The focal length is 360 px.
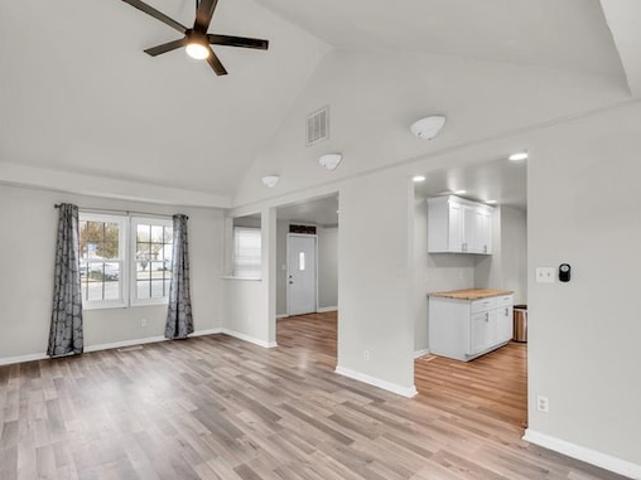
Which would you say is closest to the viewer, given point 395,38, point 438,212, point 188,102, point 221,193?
point 395,38

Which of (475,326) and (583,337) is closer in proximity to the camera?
(583,337)

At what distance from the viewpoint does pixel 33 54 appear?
320 centimetres

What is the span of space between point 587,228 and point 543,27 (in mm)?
1294

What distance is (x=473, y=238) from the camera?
17.9ft

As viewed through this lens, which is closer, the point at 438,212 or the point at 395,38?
the point at 395,38

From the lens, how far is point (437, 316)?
5031mm

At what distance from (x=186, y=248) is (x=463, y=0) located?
5.13 meters

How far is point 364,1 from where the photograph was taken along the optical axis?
8.28 ft

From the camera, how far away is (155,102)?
13.4ft

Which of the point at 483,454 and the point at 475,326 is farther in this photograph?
the point at 475,326

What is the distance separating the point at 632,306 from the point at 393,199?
6.60 feet

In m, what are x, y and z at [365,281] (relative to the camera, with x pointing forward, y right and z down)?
(3.93, 0.48, 0.46)

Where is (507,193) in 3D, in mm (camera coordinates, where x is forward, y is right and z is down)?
(4917, 2507, -625)

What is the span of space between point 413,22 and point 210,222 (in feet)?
15.6

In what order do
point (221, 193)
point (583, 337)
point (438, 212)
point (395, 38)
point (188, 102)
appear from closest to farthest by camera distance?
1. point (583, 337)
2. point (395, 38)
3. point (188, 102)
4. point (438, 212)
5. point (221, 193)

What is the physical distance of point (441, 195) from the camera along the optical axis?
5027 millimetres

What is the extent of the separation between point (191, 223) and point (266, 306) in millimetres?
2076

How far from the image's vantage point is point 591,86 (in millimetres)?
2403

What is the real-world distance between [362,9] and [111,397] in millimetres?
4089

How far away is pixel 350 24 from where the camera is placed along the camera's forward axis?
3033 millimetres

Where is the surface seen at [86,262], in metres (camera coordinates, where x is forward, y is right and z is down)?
(5.12, -3.48, 0.34)

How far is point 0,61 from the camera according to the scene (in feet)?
10.4
